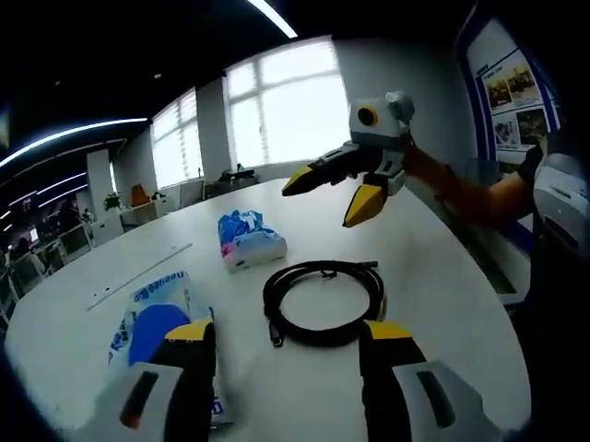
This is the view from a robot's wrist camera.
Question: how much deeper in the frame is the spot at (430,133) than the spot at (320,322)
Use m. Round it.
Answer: around 1.2 m

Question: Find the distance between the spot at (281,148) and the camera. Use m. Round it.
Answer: around 2.3 m

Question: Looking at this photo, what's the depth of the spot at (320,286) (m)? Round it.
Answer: around 0.2 m

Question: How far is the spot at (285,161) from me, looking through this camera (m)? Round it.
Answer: around 2.3 m

